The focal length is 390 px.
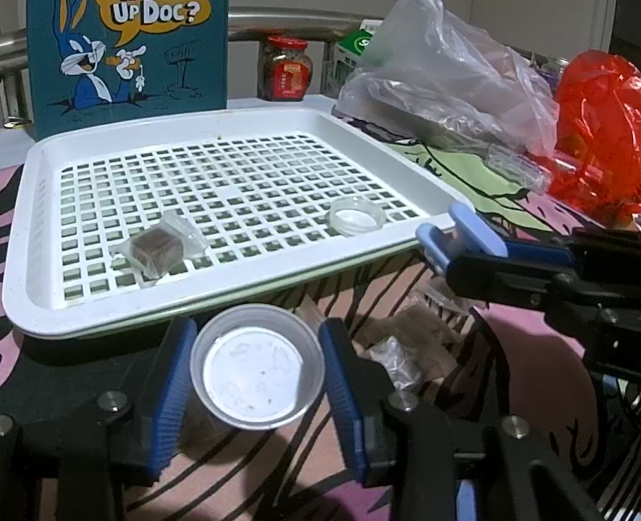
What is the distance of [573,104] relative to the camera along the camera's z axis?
1.287 feet

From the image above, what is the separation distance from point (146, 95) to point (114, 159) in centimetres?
15.4

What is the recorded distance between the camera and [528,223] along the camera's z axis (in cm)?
35.2

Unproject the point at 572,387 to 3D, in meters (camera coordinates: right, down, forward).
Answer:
(0.160, 0.080, 0.196)

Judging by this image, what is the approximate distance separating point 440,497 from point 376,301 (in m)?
0.18

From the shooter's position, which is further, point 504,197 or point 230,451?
point 504,197

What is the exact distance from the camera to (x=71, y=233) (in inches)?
8.70

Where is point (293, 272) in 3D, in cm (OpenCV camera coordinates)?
(-1.3, 0.6, 19.1)

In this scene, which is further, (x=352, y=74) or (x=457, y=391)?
(x=352, y=74)

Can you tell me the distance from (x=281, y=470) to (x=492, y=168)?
42.4 cm

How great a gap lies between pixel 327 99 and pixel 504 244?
1.758ft

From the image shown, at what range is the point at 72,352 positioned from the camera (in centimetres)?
16.6

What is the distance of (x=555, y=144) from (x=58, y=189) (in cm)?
56.3

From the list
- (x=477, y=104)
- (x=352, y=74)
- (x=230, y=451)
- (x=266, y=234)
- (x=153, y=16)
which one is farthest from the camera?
(x=352, y=74)

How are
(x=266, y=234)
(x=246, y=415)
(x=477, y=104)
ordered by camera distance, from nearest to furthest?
(x=246, y=415), (x=266, y=234), (x=477, y=104)

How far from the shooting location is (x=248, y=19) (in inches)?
20.29

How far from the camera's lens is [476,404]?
0.606 ft

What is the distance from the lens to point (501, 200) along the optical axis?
0.38 metres

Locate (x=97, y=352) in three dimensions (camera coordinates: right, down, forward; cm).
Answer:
(-11.1, 4.9, 17.1)

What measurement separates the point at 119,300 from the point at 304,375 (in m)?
0.09

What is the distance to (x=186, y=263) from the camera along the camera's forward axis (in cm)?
21.8

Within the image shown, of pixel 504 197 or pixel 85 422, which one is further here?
pixel 504 197

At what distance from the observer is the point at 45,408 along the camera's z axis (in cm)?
13.8
